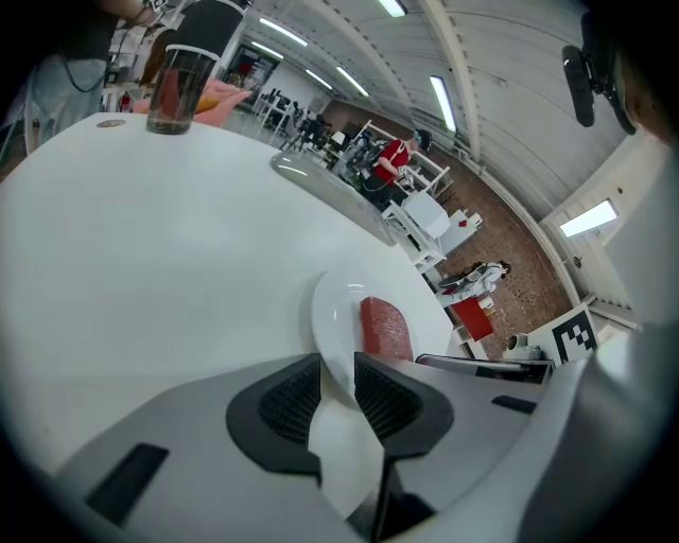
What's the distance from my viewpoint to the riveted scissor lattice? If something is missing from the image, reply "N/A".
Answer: N/A
